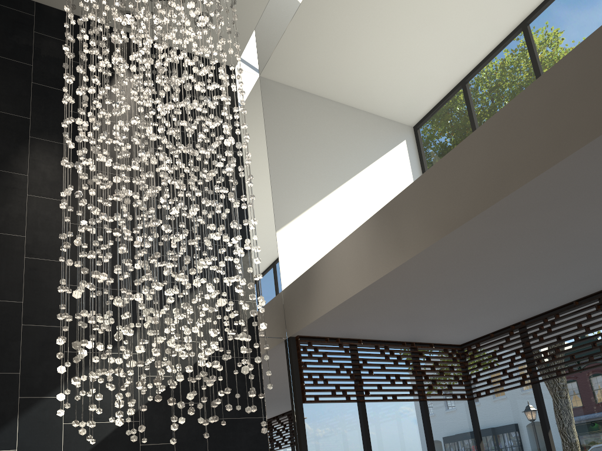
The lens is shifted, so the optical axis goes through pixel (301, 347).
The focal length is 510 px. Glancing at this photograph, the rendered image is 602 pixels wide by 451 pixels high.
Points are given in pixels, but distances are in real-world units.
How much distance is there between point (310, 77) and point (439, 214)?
3586mm

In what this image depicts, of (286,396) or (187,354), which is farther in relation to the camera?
(286,396)

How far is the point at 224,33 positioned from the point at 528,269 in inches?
153

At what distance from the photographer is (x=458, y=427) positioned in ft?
18.7

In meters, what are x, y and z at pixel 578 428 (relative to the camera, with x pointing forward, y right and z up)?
(4.76, 2.60, -0.77)

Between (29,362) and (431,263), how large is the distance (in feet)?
9.94

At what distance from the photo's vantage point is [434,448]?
5.37 meters

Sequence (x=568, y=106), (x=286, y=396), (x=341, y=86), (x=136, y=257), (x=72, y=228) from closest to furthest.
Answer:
1. (x=568, y=106)
2. (x=136, y=257)
3. (x=72, y=228)
4. (x=286, y=396)
5. (x=341, y=86)

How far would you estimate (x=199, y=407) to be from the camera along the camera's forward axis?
10.1 feet

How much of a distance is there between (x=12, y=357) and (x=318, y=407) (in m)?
2.61

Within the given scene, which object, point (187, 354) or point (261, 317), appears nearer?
point (187, 354)

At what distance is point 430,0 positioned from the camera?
16.7ft

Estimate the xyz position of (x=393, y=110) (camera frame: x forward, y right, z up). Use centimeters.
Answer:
(655, 120, 306)

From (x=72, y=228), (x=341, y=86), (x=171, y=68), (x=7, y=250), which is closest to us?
(x=7, y=250)

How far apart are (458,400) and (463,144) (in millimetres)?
3318

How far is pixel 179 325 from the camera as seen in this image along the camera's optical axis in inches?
174

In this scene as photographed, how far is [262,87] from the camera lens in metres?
5.74

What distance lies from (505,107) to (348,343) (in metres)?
2.75

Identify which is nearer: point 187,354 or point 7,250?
point 187,354

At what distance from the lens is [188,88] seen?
10.6 feet

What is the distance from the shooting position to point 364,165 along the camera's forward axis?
6.20 m

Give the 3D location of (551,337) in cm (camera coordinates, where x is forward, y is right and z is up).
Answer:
(494, 245, 10)

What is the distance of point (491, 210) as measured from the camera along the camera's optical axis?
291 centimetres
